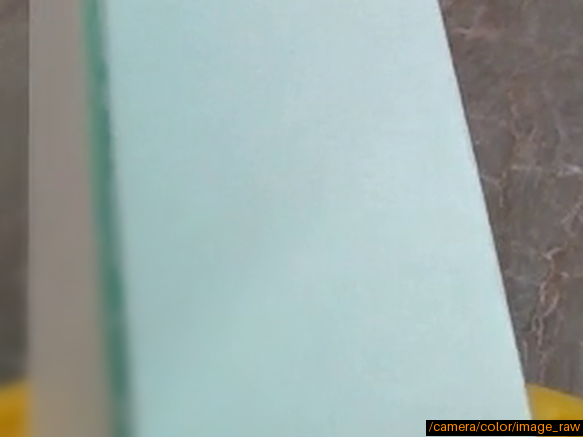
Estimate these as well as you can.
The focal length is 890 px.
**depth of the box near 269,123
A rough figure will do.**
Looks like 8 cm.

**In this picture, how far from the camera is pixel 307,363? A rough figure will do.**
Looks like 7 cm.

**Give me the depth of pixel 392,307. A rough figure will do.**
Depth: 7 cm.

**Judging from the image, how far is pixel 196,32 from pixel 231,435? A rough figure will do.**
Estimated: 3 cm.

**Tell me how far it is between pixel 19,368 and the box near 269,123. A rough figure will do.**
It's about 15 cm.

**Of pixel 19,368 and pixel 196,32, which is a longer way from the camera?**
The more distant is pixel 19,368.

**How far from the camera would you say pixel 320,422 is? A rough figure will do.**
The camera is 7 cm from pixel 320,422.

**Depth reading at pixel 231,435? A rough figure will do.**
About 7 cm from the camera.

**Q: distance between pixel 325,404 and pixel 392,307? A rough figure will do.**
It comes to 1 cm.

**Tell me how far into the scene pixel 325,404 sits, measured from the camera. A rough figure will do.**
7 cm from the camera.

